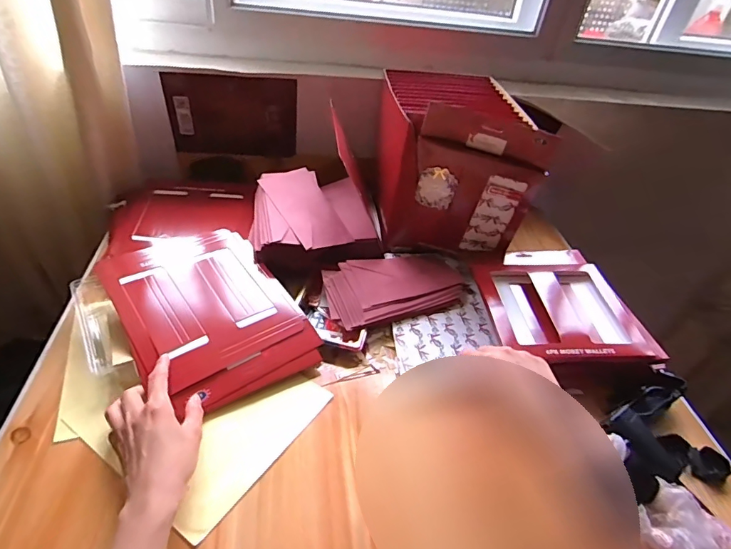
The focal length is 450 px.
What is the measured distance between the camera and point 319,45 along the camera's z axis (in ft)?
2.971

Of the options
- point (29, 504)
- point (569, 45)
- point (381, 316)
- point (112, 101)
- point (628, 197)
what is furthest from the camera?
point (628, 197)

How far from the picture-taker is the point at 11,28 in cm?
62.5

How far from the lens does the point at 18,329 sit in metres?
1.017

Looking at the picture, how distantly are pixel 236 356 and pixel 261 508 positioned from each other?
18.1 centimetres

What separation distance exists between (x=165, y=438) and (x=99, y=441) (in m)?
0.119

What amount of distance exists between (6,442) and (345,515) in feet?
1.196

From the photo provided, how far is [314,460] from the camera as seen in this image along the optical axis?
49.0 centimetres

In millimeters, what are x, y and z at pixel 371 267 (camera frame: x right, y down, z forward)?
(9, -11, 690)

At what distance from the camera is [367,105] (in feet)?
2.854

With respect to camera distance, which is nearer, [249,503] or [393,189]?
[249,503]

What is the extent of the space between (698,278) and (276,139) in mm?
1491

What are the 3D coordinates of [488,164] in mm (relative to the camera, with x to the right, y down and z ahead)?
(184, -165, 670)

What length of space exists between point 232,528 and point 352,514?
0.388 feet

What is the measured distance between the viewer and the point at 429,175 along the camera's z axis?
2.238ft

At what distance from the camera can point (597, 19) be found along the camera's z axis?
1448mm

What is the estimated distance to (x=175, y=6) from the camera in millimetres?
772

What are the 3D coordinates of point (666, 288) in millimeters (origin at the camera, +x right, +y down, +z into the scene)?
(1105, 51, 1644)

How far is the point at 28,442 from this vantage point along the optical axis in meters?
0.467

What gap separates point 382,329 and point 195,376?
26.1 centimetres

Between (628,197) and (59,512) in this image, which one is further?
(628,197)

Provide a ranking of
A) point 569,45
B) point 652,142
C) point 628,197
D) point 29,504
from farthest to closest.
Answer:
1. point 628,197
2. point 652,142
3. point 569,45
4. point 29,504

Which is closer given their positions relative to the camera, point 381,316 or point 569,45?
point 381,316
